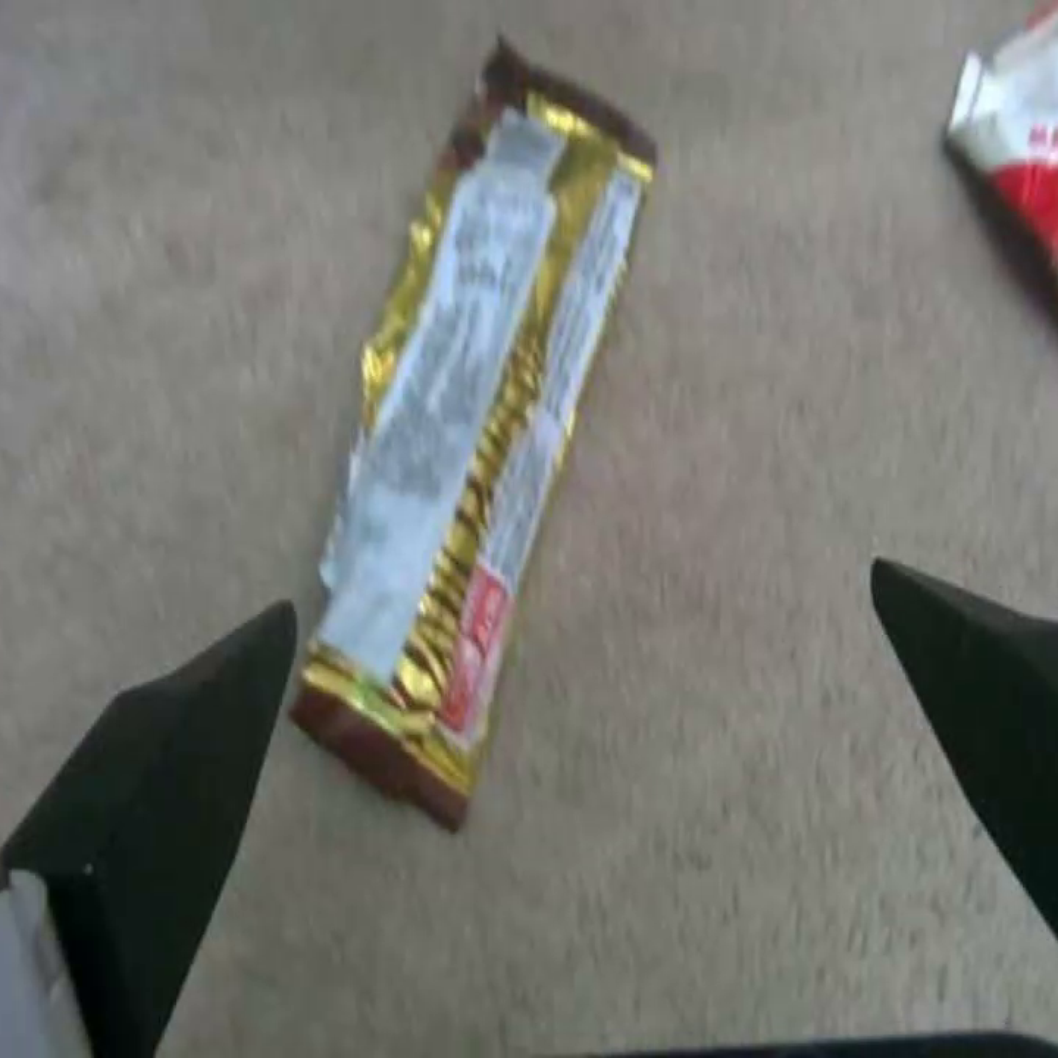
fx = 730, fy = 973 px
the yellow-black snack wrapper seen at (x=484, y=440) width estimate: 6.2cm
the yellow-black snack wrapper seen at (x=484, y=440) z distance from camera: 20.6cm
